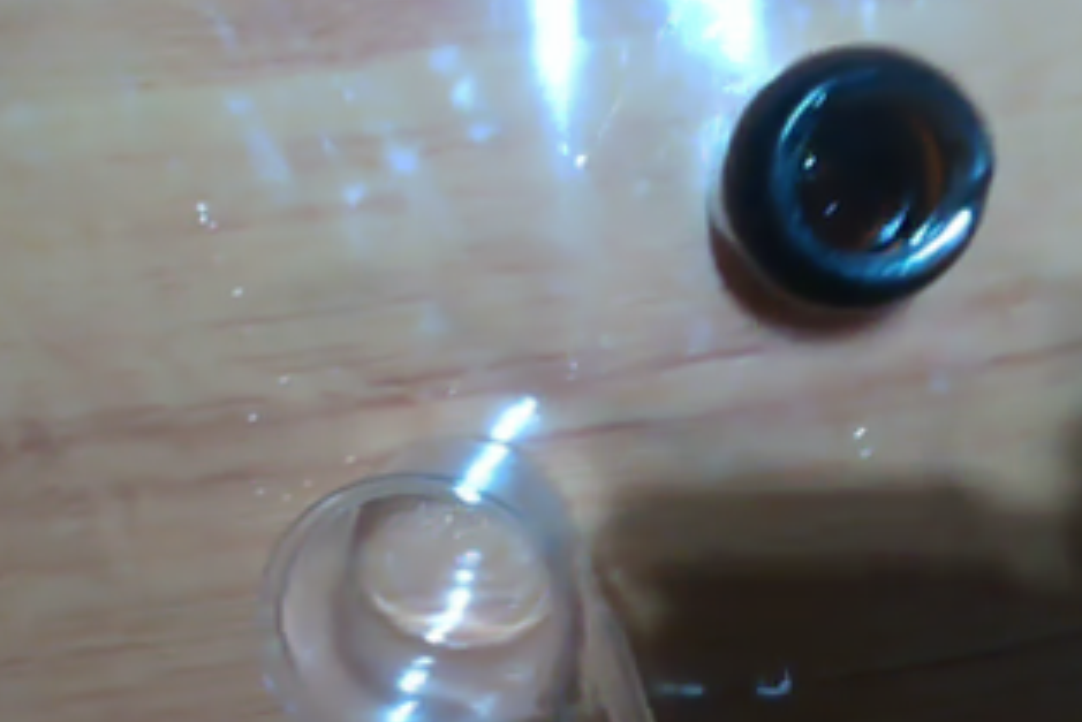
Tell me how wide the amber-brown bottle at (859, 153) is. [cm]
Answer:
About 5.2 centimeters, judging by the image.
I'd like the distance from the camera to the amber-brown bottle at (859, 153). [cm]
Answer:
Depth: 30.6 centimeters.
